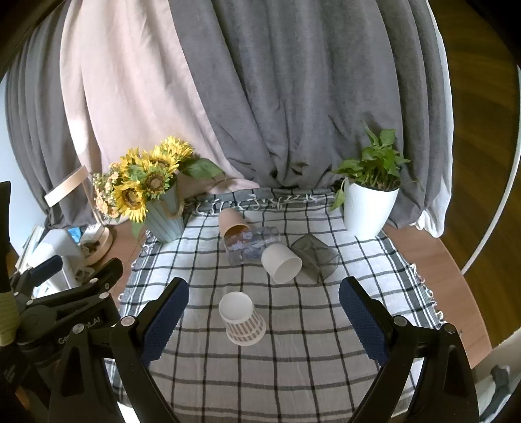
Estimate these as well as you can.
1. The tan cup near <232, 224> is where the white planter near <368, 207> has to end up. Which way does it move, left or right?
left
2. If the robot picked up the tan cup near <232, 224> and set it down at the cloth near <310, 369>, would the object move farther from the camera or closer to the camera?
closer
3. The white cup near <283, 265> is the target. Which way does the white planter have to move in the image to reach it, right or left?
left
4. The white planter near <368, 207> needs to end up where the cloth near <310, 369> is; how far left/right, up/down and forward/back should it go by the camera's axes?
left: 16.1 centimetres, then down: 27.6 centimetres, then back: 15.1 centimetres
